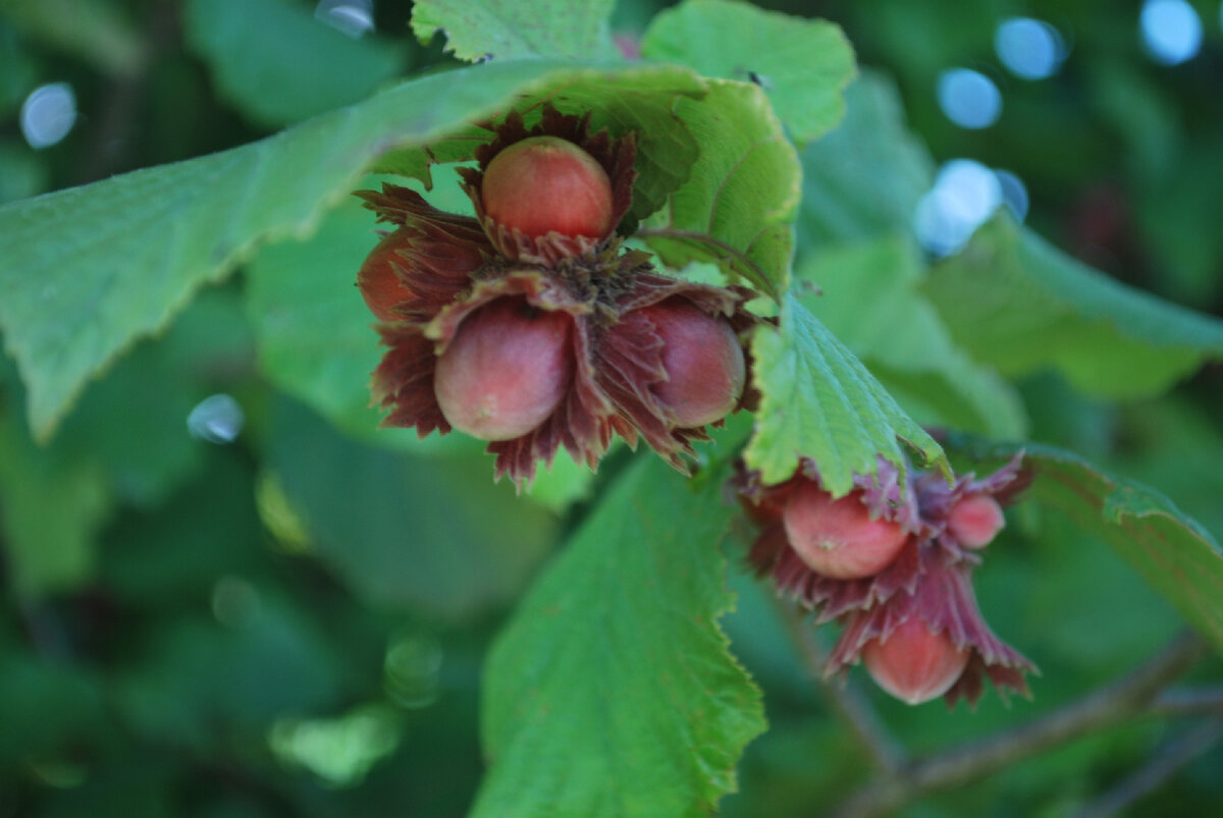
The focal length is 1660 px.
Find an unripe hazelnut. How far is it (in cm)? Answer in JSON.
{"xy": [503, 370], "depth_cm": 18.8}
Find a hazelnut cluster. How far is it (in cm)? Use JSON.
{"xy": [548, 309], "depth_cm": 19.1}
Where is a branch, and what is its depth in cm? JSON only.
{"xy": [1027, 737], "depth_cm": 32.6}
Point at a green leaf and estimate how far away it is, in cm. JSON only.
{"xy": [623, 667], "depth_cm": 25.4}
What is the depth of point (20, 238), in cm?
18.3
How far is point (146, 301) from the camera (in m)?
0.175
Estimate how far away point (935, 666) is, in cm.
22.0
